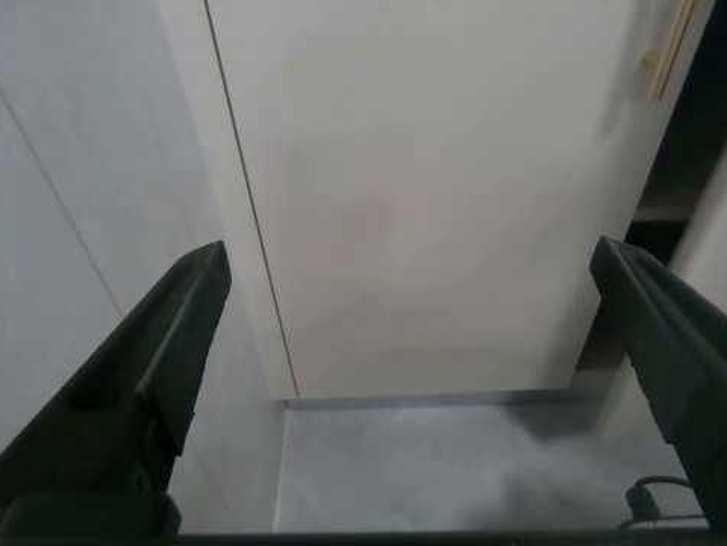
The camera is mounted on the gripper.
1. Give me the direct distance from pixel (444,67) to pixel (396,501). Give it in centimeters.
about 58.2 centimeters
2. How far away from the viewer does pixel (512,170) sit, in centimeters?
about 48.3 centimeters
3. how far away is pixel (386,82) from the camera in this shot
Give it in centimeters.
about 42.9 centimeters
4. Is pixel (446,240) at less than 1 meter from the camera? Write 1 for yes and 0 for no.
1
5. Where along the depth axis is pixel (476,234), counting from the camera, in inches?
about 21.1 inches
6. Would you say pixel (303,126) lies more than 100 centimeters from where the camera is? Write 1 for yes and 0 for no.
0
